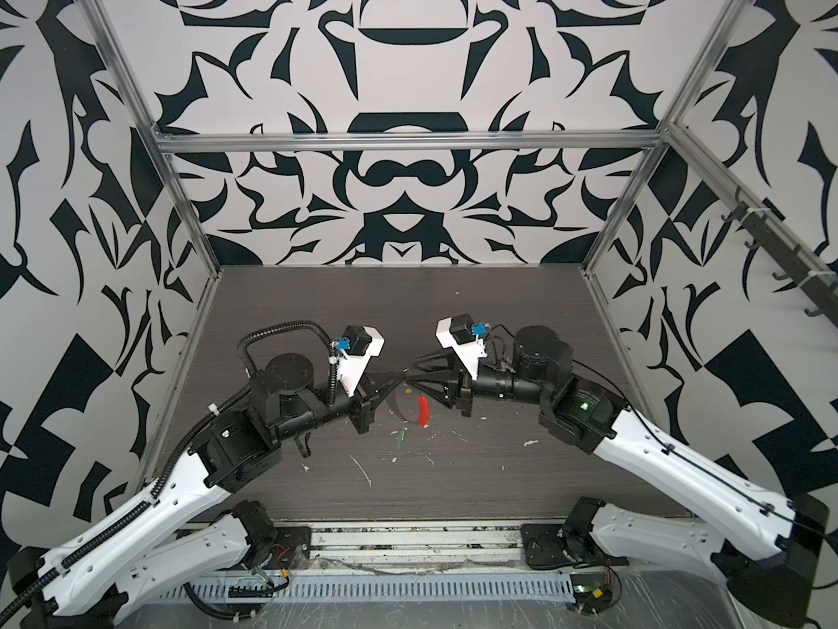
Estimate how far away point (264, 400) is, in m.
0.44
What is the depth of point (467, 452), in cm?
88.2
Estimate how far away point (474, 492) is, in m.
0.82
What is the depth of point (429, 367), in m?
0.63
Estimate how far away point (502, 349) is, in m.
0.55
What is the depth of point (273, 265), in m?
1.27
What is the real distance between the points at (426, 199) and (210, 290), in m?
0.72
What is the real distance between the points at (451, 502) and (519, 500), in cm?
13.9
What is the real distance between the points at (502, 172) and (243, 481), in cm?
92.8
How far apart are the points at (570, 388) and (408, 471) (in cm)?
44.3
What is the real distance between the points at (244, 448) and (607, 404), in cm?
45.0
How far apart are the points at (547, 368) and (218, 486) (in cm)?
41.5
